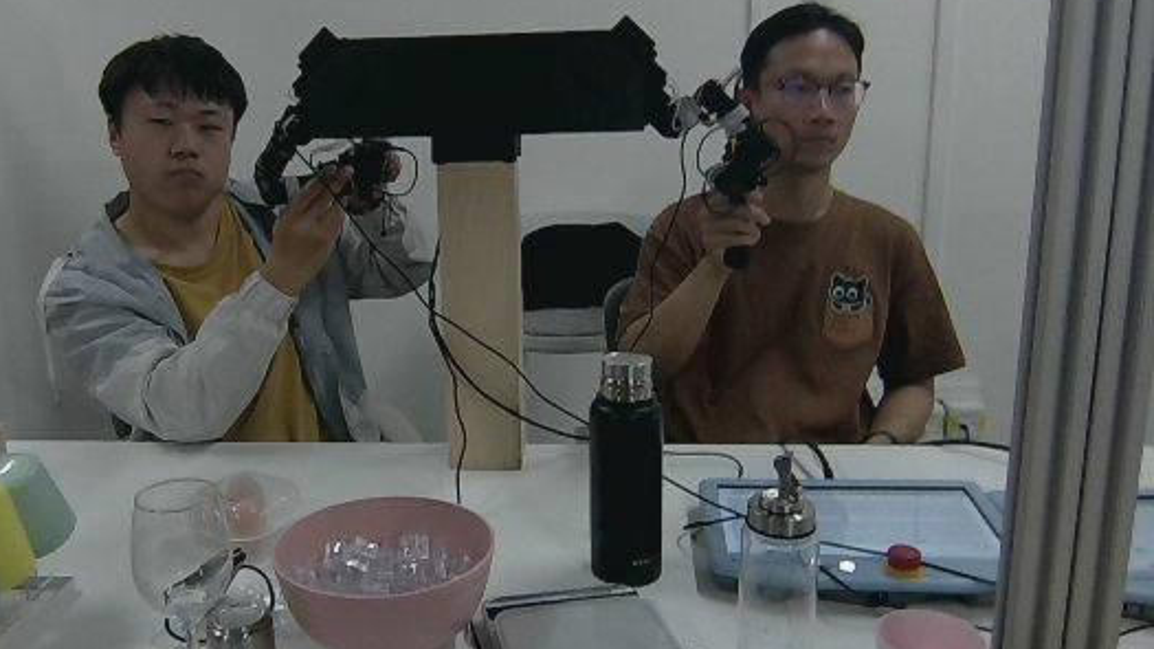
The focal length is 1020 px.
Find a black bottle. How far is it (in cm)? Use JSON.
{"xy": [623, 421], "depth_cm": 95.9}
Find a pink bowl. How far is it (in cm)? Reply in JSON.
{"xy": [374, 630], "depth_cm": 80.2}
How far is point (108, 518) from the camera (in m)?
1.189
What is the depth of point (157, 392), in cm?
133.1
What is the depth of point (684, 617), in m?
0.942
